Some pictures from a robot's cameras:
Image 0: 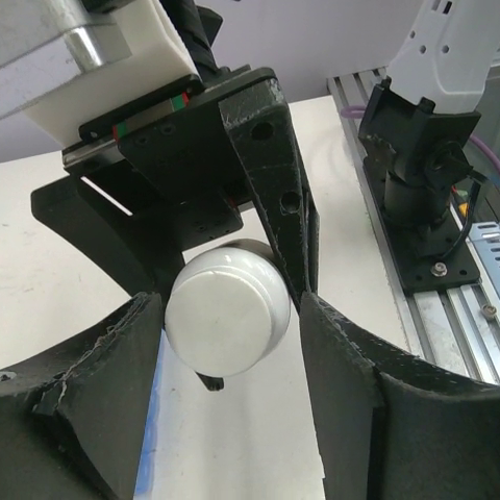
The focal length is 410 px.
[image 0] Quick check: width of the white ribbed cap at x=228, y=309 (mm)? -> 49 mm
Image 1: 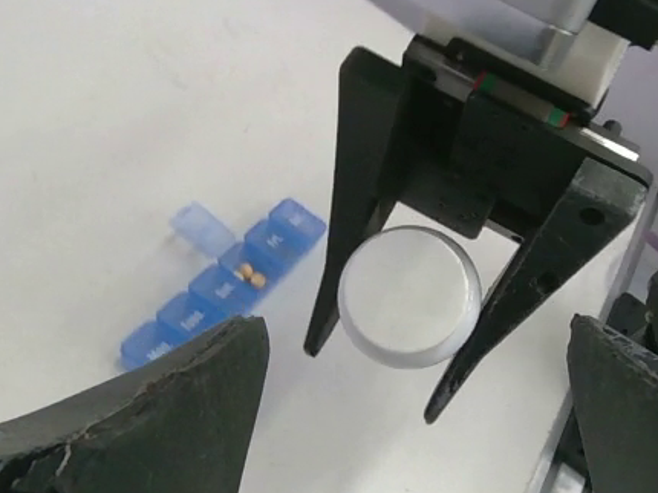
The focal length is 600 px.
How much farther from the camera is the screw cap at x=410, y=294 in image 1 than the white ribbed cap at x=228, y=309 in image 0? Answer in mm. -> 54 mm
